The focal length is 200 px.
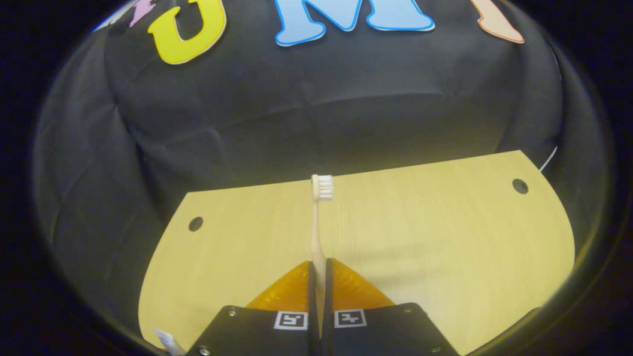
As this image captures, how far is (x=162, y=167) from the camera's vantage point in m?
0.712

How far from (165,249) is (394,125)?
763mm

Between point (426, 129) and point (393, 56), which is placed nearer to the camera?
point (393, 56)

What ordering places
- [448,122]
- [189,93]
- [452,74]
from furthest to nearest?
1. [189,93]
2. [448,122]
3. [452,74]

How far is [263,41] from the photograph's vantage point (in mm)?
361

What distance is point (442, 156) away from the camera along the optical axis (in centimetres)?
45.0

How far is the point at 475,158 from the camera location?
0.394 m

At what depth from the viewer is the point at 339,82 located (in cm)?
39.7

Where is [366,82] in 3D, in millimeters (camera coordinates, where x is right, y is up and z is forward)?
(116, 251, 383)

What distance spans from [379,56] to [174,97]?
676 millimetres

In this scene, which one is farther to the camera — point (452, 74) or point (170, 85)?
point (170, 85)

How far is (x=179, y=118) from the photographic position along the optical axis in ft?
1.789

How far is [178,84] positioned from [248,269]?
0.681 meters

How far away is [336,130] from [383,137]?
12.3 cm

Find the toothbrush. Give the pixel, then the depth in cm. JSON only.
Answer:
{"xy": [317, 249], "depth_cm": 14.1}

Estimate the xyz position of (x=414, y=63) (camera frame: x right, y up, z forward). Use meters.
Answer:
(0.226, 0.299, 0.326)

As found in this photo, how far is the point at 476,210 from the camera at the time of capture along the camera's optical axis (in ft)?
0.950

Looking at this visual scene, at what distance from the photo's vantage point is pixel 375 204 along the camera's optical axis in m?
0.381
